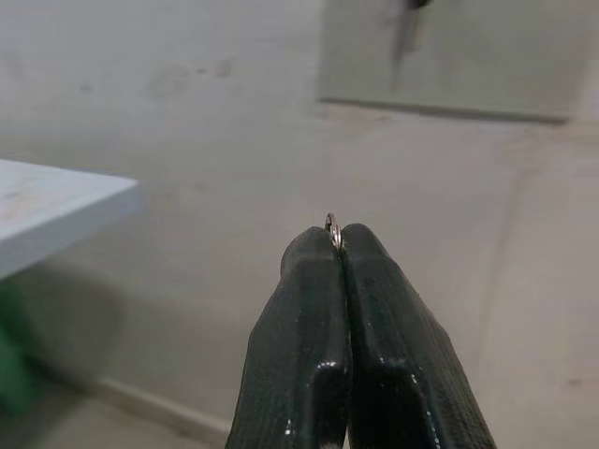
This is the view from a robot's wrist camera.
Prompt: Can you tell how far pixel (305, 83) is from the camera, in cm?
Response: The camera is 49.2 cm from pixel (305, 83).

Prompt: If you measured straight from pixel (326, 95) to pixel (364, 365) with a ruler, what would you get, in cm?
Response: I'd say 46.8 cm.

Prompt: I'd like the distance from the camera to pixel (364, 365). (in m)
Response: It's about 0.059 m away.

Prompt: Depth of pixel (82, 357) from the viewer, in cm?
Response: About 92.1 cm.

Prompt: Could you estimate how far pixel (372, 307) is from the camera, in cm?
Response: Around 6.5 cm.

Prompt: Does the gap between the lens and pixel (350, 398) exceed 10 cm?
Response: No

